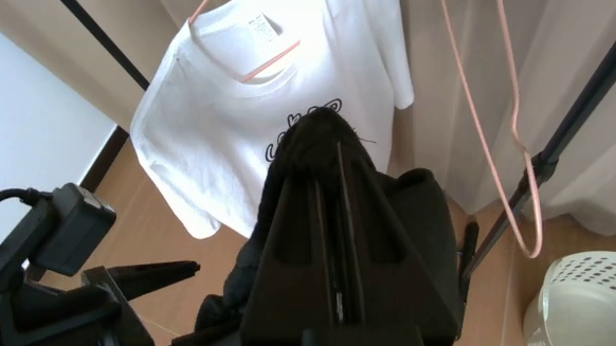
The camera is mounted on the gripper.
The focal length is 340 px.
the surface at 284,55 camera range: 0.49 m
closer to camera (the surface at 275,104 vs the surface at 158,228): the surface at 275,104
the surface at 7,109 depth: 1.35 m
